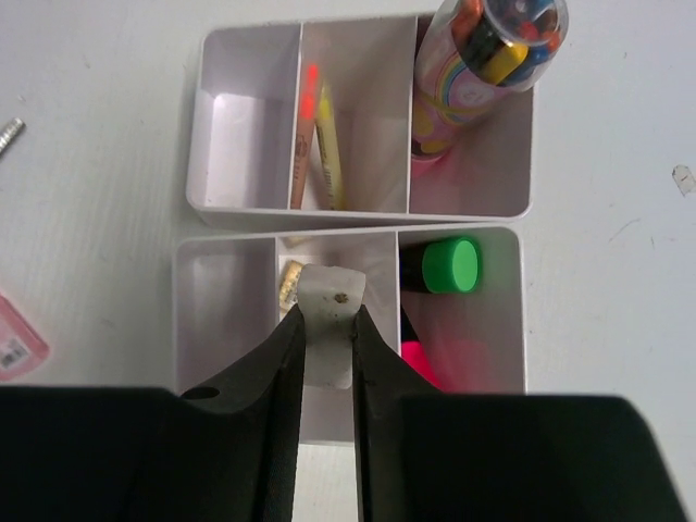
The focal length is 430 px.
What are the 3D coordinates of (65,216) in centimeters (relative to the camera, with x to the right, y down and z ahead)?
(-17.1, -3.1, 25.6)

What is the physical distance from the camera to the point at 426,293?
0.848ft

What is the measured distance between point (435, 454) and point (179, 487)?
0.02 m

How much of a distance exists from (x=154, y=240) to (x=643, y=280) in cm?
39.0

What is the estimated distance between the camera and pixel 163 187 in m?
0.27

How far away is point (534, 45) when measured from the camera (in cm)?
15.4

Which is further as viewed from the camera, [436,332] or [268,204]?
[268,204]

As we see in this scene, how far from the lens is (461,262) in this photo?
0.20 meters

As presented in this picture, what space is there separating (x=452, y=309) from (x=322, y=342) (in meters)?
0.13

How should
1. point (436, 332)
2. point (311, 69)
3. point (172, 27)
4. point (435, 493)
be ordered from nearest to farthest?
point (435, 493), point (311, 69), point (436, 332), point (172, 27)

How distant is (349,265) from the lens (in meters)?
0.26

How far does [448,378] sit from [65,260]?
235mm

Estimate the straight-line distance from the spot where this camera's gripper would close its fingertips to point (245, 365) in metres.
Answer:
0.06

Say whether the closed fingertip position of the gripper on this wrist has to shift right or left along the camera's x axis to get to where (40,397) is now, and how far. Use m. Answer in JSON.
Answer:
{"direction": "left", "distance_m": 0.018}

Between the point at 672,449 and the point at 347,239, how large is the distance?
1.185ft

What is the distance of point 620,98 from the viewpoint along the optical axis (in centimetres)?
36.6

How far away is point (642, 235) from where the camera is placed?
1.200ft

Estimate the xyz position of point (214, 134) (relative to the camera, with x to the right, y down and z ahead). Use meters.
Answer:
(-0.087, -0.087, 0.276)

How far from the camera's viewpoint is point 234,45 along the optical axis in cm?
22.4

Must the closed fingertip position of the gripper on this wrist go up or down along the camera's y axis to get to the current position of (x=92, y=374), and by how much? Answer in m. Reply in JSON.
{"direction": "down", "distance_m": 0.048}

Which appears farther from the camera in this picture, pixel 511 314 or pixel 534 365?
pixel 534 365

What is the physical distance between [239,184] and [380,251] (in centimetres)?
12.4

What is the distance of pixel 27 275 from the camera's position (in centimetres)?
24.9

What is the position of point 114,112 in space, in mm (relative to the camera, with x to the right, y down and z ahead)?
(-147, -97, 265)

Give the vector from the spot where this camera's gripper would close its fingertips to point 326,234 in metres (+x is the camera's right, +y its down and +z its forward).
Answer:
(-0.003, -0.031, 0.041)

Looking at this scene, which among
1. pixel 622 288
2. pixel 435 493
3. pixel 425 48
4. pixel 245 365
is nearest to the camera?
pixel 435 493

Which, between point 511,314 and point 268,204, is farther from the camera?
point 268,204
